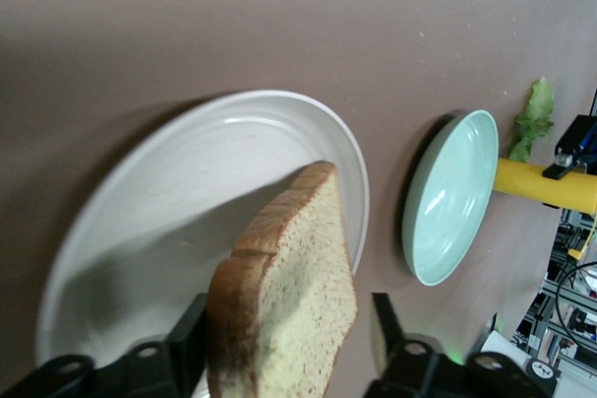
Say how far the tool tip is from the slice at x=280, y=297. Around 12 millimetres, I'd say.
